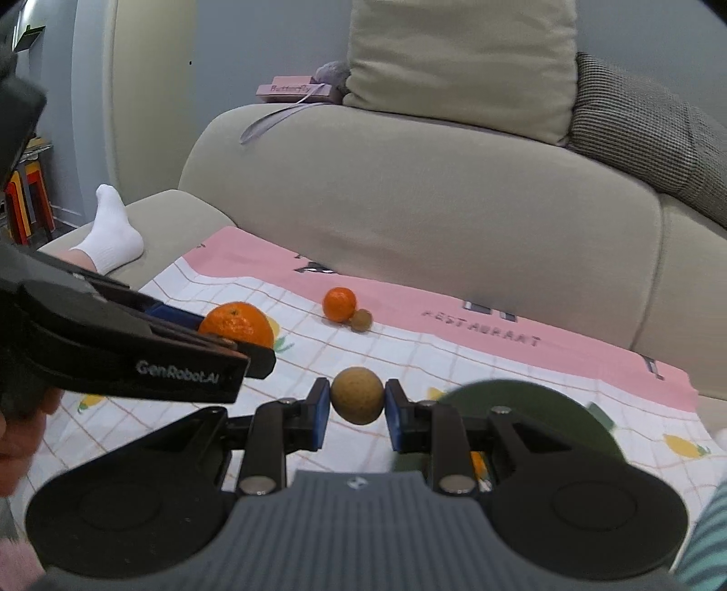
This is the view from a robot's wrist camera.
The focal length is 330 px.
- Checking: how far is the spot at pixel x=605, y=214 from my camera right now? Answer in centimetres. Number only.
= 41.7
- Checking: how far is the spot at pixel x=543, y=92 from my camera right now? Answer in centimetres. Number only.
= 43.1
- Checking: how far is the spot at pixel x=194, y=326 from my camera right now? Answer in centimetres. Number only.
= 18.0
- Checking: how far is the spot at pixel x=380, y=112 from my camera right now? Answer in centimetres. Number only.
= 55.1
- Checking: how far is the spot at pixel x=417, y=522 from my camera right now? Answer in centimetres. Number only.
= 4.4
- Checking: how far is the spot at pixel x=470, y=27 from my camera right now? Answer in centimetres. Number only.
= 41.2
